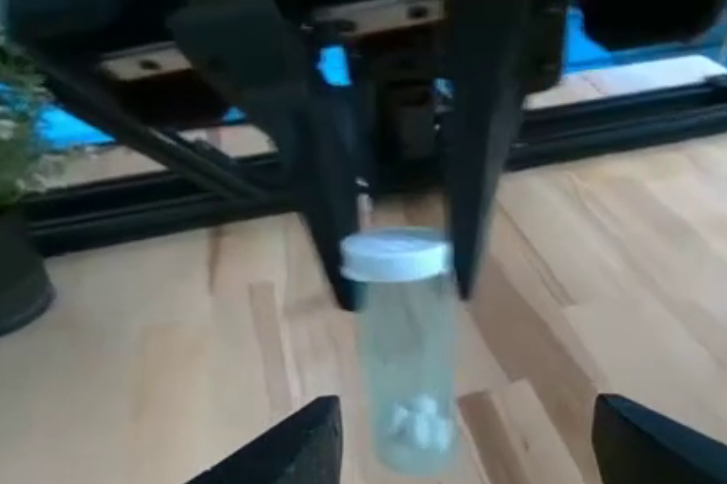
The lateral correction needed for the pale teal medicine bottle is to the left.
